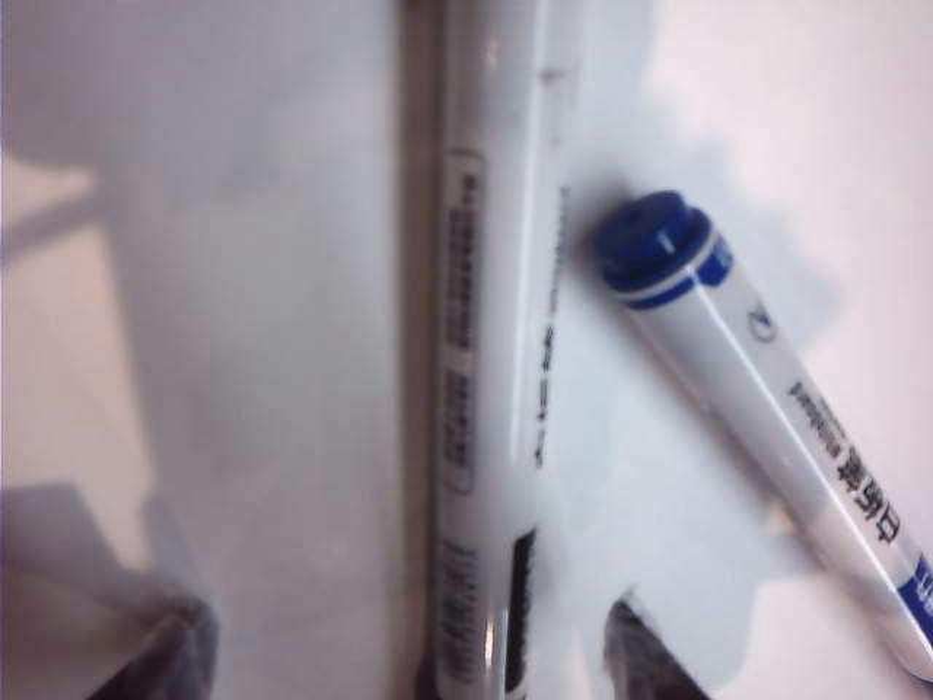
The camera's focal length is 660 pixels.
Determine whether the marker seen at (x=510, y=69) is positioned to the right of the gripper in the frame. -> yes
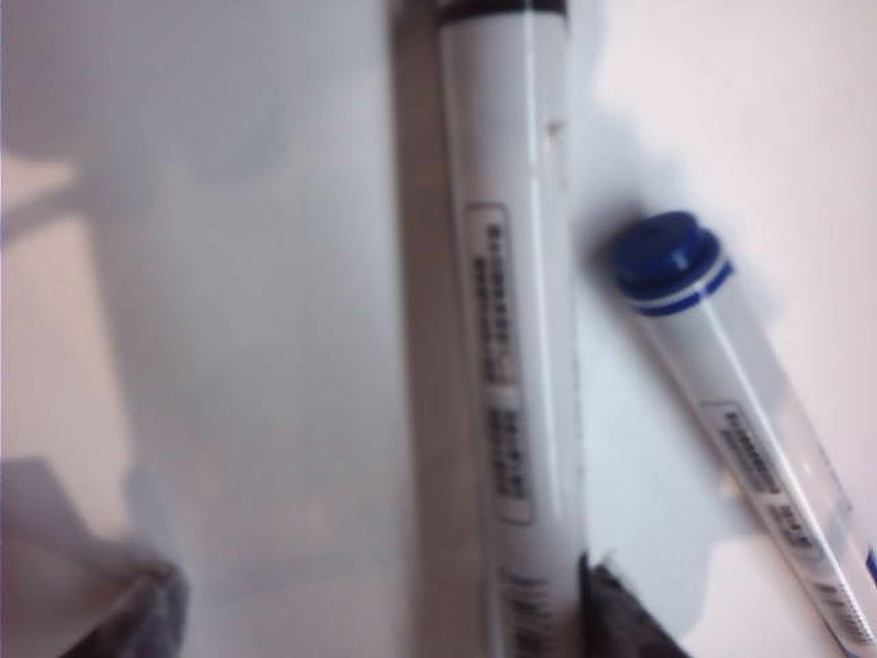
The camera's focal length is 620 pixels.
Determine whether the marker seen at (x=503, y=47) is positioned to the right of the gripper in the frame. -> yes
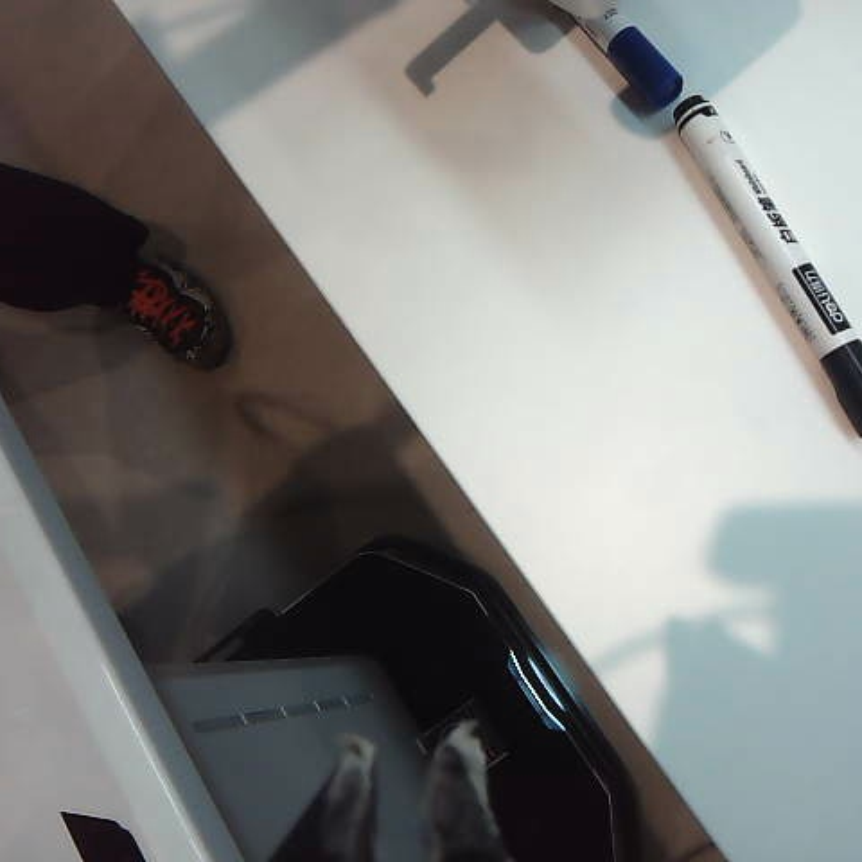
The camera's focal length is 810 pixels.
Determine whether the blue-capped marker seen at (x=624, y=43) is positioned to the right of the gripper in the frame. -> yes
